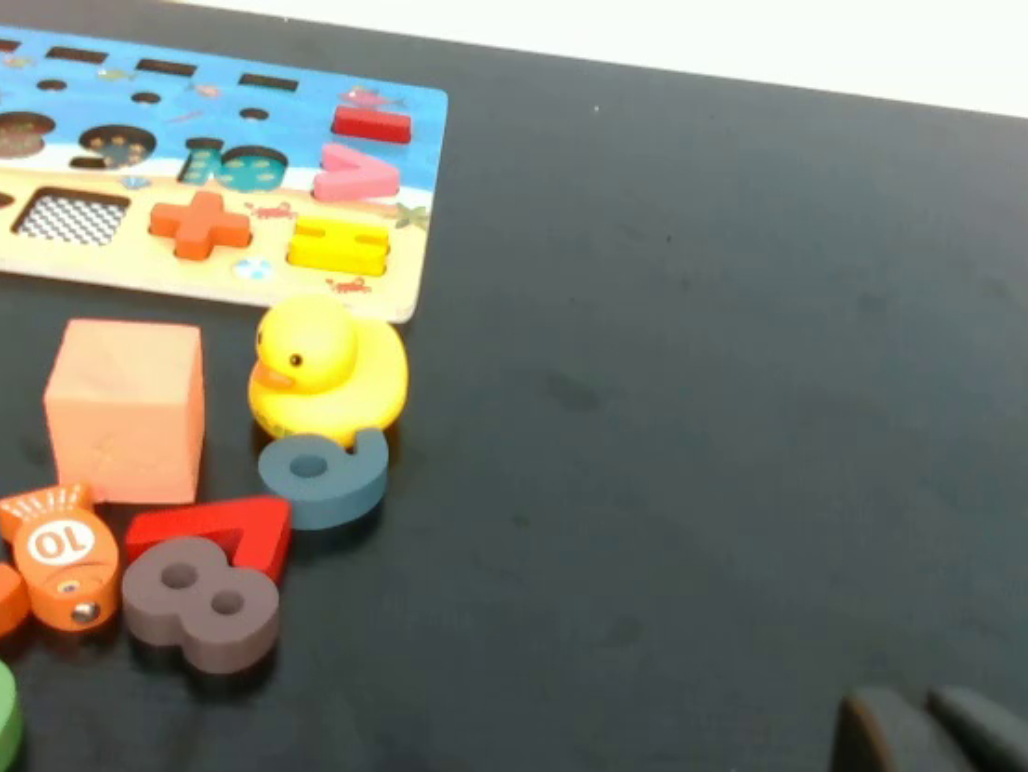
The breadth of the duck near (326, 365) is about 37 millimeters.
